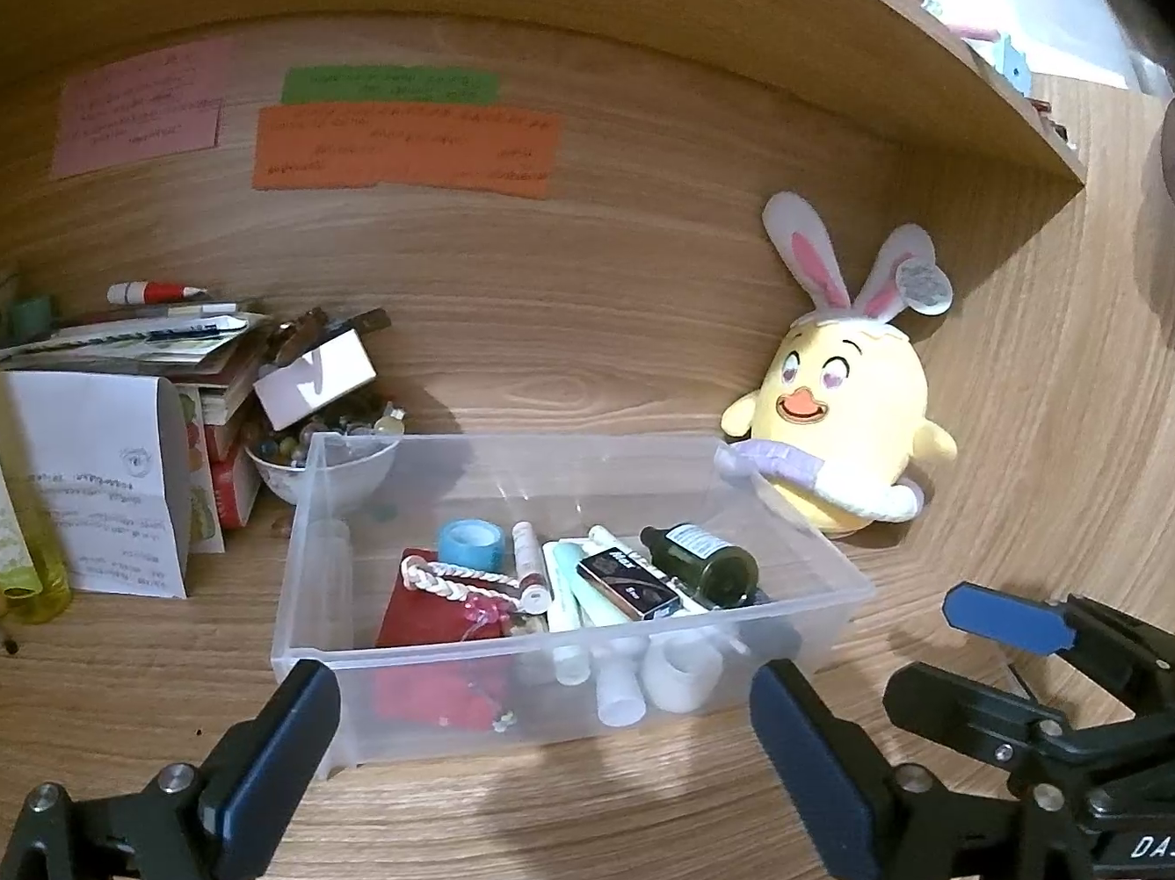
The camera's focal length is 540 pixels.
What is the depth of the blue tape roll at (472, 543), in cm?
30.9
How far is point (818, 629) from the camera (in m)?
0.228
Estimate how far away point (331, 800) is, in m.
0.182
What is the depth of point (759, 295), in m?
0.411
